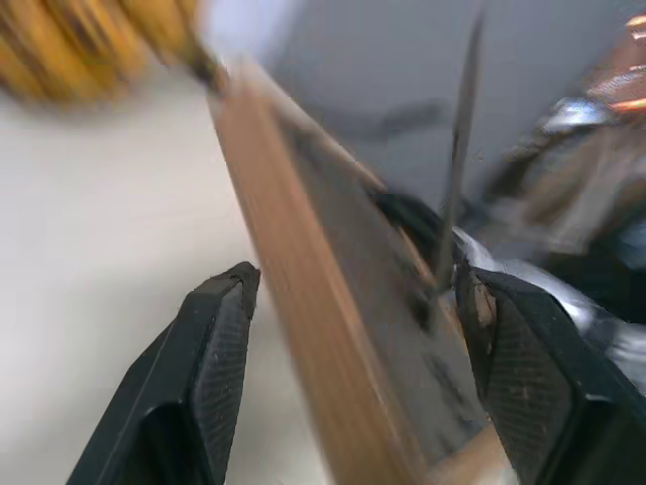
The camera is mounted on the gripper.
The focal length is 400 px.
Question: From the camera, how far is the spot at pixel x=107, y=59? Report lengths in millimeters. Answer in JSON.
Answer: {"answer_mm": 345}

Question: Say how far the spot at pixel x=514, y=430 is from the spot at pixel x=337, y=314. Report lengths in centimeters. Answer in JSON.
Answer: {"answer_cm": 4.5}

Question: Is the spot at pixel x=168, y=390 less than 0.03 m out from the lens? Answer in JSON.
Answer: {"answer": false}

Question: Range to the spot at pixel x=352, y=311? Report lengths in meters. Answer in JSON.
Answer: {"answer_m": 0.099}

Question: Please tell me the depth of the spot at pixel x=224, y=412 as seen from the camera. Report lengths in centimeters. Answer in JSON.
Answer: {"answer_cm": 7.4}

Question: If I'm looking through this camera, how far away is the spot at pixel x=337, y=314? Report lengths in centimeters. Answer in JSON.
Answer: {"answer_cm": 9.9}

